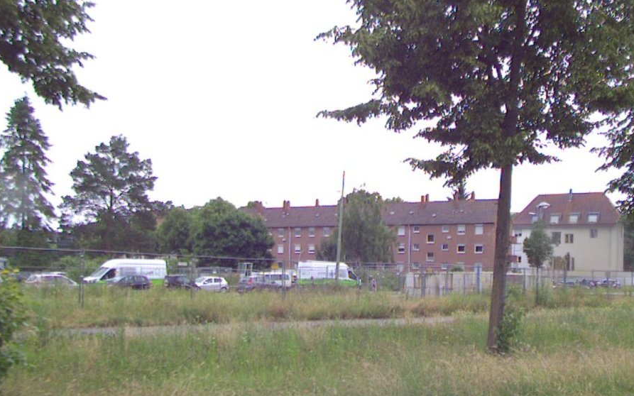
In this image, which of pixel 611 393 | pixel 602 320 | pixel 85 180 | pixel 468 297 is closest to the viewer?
pixel 611 393

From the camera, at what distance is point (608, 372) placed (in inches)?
367

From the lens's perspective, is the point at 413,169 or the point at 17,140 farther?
the point at 17,140

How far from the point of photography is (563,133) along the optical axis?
14374 millimetres

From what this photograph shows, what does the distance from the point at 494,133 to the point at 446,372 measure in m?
5.70

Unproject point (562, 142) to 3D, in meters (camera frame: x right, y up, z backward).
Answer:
(5.02, 1.08, -14.54)

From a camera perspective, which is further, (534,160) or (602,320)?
(602,320)

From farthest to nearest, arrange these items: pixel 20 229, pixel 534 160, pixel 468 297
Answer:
pixel 20 229 → pixel 468 297 → pixel 534 160

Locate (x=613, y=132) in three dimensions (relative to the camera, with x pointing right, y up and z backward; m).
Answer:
(8.65, 1.81, -20.83)

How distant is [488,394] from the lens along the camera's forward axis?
25.1 feet

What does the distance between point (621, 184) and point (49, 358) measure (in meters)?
17.0

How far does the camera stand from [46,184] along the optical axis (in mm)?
76298

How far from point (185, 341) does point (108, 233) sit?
68.8m

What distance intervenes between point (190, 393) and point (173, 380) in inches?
48.9

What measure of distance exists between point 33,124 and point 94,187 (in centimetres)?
995

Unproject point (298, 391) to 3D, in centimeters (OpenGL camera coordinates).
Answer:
(-23, -233, -866)

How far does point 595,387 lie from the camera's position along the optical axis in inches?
338

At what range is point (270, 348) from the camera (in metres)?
12.6

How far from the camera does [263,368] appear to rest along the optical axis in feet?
37.4

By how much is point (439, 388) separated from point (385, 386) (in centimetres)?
66

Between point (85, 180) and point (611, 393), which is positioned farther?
point (85, 180)

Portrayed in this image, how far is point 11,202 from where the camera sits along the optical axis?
72.4m

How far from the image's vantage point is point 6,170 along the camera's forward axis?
7419cm
